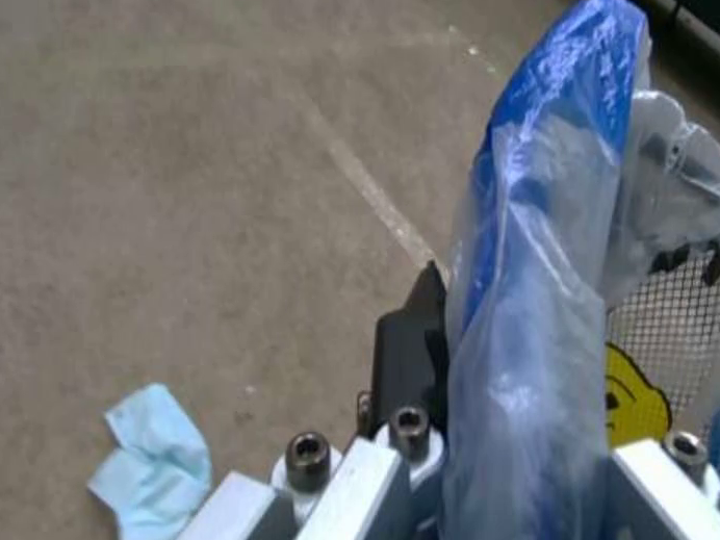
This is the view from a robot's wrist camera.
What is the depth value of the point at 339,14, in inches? 43.0
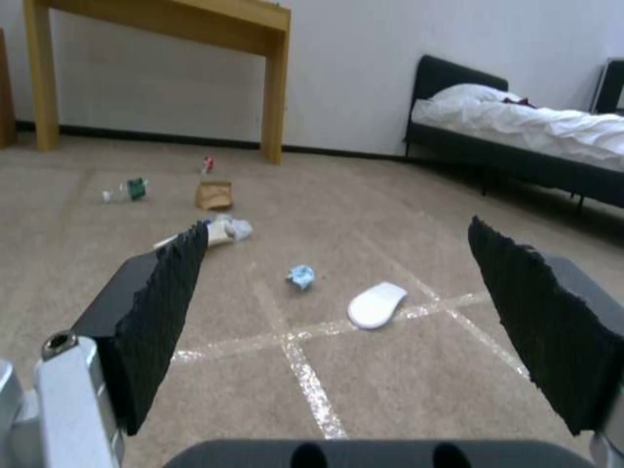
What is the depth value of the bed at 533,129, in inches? 86.8
